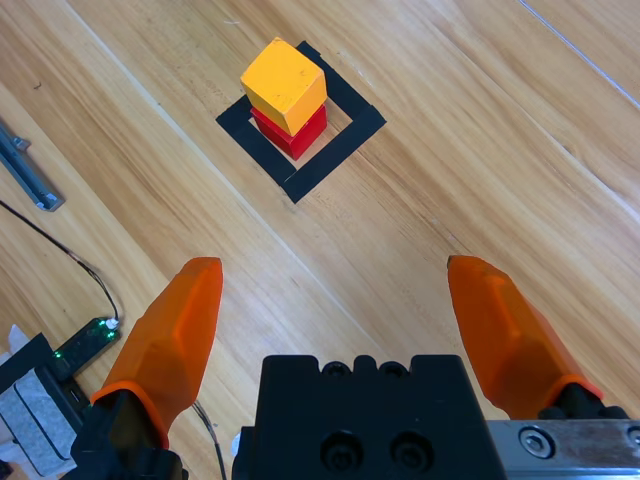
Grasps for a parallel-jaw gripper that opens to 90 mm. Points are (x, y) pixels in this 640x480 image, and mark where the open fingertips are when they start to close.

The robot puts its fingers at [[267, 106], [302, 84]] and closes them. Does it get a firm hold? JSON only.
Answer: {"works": false, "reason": "too_narrow"}

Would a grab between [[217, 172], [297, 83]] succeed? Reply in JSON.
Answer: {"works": false, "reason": "finger_hits_object"}

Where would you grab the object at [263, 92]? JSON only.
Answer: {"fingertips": [[246, 141], [325, 53]]}

